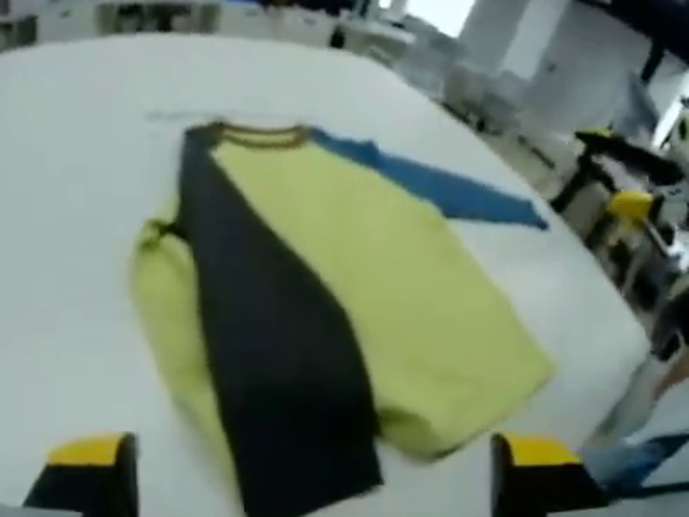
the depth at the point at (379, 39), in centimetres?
277.2 cm

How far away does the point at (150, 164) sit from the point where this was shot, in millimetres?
337 mm

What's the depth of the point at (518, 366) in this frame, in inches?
12.0 in

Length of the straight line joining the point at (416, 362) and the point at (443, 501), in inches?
4.3 in

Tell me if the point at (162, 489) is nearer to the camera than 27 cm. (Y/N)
Y

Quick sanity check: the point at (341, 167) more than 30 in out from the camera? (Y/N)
N

